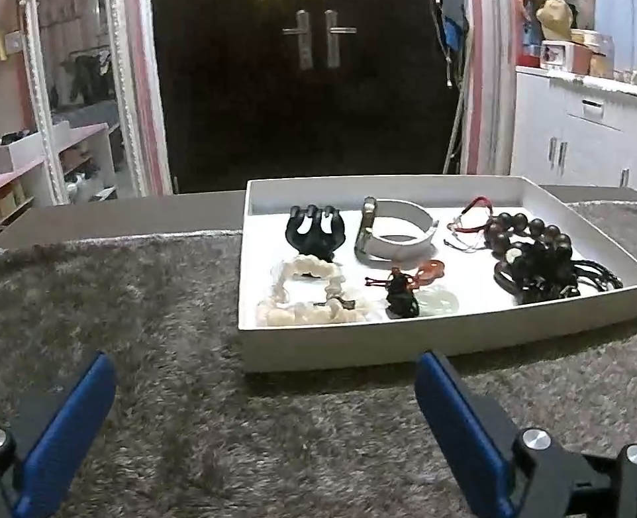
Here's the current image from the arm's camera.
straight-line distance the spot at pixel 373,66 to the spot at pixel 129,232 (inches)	65
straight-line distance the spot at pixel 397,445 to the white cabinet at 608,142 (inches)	53
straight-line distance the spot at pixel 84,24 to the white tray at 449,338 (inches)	68
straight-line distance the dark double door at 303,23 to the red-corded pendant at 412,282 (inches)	66
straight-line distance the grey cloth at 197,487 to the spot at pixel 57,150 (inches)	71
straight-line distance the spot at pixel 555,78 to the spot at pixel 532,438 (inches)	64
